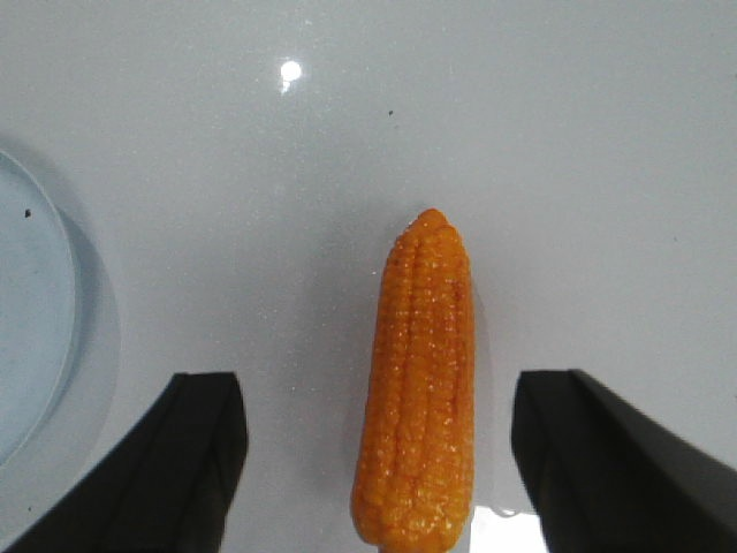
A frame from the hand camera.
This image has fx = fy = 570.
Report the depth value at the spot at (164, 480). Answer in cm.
8cm
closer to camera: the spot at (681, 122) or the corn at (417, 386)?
the corn at (417, 386)
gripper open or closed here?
It's open, with a clear gap between the two fingers.
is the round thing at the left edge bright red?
No, it's a pale blue-grey.
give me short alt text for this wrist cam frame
Orange corn cob between dark gripper fingers
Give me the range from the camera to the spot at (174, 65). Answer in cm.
29cm
